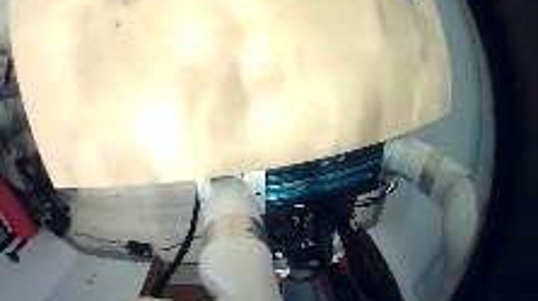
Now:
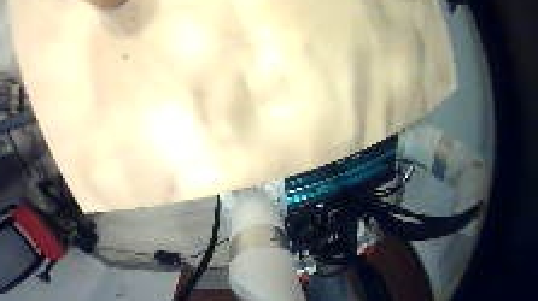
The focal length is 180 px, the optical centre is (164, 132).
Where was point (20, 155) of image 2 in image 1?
[1, 129]
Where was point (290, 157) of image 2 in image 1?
[274, 149]
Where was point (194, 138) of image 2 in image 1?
[177, 117]
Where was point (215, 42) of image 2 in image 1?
[211, 22]
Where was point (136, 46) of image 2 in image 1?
[131, 17]
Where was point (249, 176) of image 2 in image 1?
[230, 163]
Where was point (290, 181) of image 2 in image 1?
[271, 176]
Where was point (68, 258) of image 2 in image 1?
[40, 240]
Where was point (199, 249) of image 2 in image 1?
[172, 242]
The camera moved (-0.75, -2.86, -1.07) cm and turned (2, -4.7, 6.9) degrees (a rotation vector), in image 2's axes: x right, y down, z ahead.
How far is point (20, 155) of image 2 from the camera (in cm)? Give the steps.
In image 1: (1, 129)
Lens distortion: too large to triangulate
Depth ≈ 151.8 cm
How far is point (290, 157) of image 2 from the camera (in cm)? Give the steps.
In image 1: (274, 149)
Lens distortion: too large to triangulate
Depth ≈ 26.5 cm
